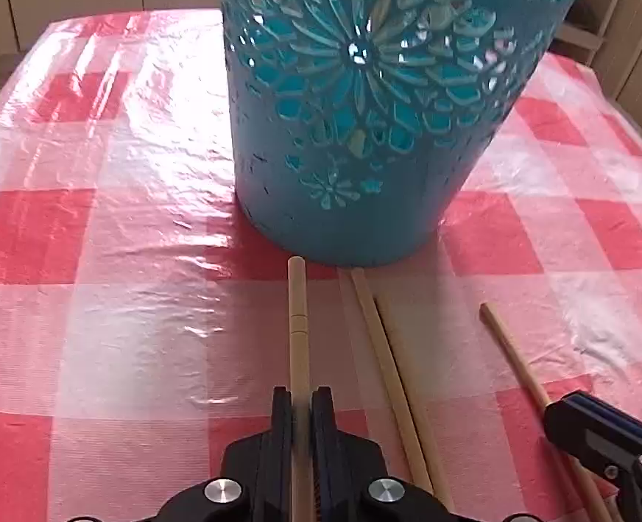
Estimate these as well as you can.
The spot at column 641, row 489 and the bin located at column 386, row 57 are 14.8 cm apart.
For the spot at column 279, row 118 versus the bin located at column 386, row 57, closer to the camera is the bin located at column 386, row 57.
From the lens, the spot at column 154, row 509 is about 11.9 cm away.
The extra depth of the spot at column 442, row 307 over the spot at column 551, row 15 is 8.5 cm.
